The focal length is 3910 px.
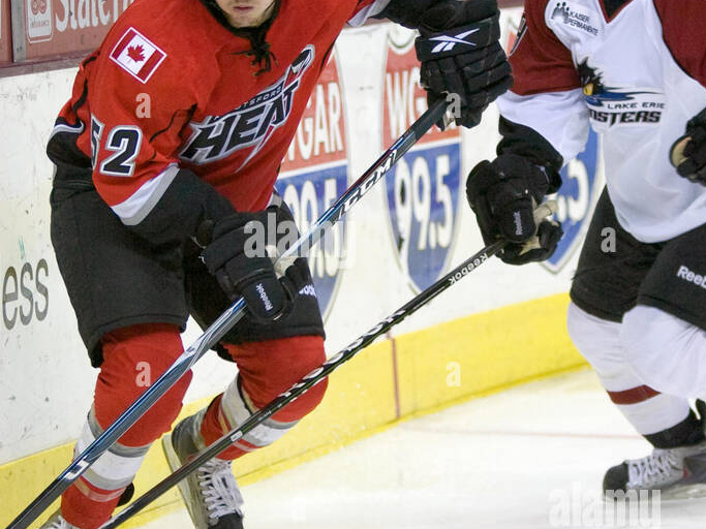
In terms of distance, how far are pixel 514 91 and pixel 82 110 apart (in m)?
1.23

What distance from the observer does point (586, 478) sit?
8.85 m

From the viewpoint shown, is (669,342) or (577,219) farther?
(577,219)

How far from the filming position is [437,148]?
10498mm

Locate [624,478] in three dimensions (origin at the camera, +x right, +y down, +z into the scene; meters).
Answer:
(0.58, 0.46, 8.37)

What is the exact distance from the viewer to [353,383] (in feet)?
32.4

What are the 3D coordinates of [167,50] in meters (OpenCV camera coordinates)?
(-0.31, -0.36, 6.50)

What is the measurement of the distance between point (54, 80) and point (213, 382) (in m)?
1.10

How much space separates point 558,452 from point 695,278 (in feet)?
6.33

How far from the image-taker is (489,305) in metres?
10.9

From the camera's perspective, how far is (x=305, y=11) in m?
6.91

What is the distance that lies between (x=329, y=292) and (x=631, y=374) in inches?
64.0

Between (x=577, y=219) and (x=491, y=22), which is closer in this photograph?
(x=491, y=22)

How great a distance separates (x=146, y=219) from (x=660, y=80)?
1.52 m

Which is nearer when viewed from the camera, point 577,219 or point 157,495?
point 157,495

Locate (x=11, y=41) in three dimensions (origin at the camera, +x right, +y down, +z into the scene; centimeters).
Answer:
(-71, -46, 809)

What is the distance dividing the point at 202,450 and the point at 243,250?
1.21 meters

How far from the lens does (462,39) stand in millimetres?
7229

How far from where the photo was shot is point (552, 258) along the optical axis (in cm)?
1120

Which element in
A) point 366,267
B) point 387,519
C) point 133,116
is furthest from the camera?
point 366,267

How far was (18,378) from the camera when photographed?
7.82 meters

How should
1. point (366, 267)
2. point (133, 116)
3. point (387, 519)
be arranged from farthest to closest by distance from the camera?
point (366, 267) → point (387, 519) → point (133, 116)

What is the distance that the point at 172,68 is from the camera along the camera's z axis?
6.48 meters
